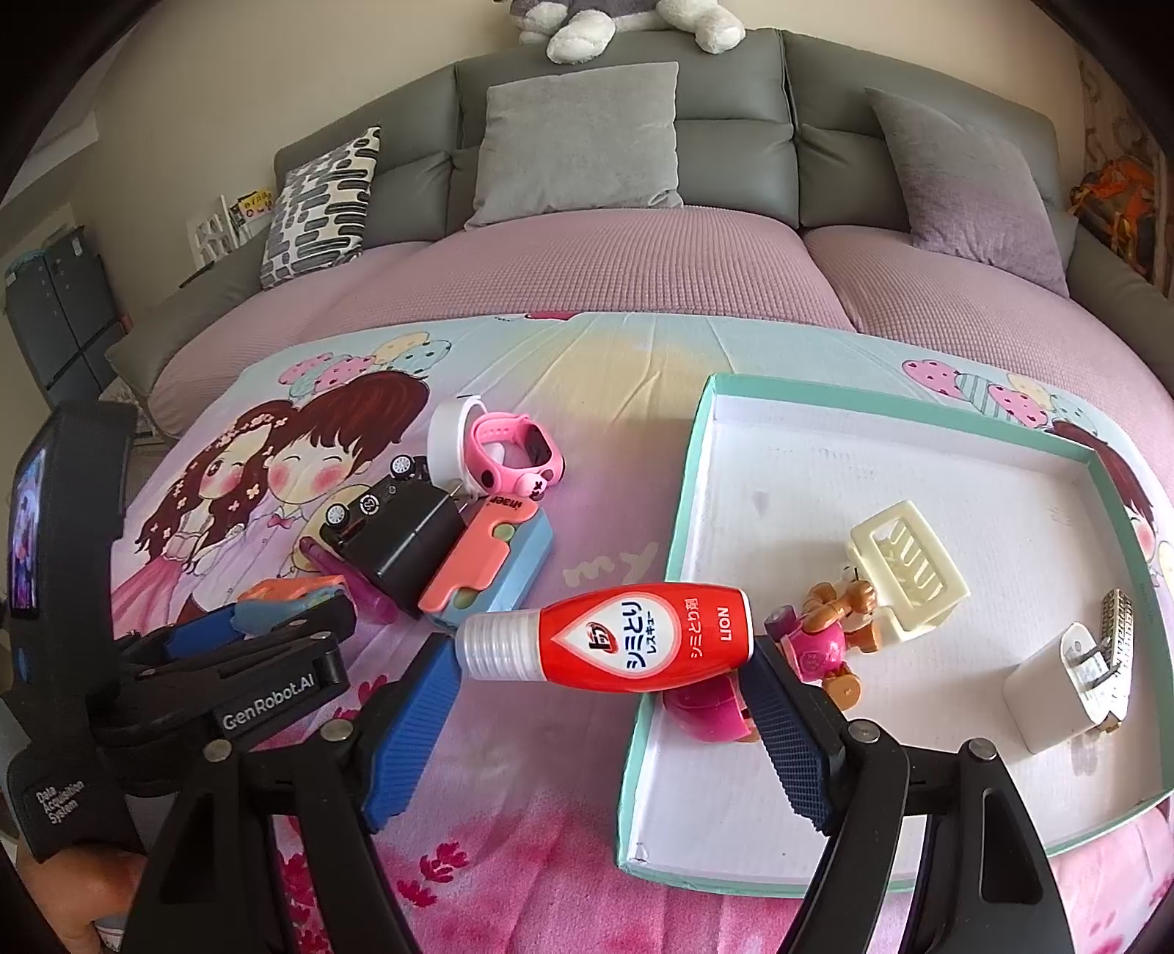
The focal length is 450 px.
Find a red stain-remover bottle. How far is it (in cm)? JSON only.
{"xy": [650, 637], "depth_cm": 10.4}
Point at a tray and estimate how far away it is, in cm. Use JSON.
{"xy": [789, 465], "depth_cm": 21.8}
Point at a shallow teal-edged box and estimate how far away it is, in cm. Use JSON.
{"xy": [960, 415], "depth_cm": 19.2}
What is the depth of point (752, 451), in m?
0.228
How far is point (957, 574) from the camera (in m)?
0.131
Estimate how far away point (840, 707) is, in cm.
10.6
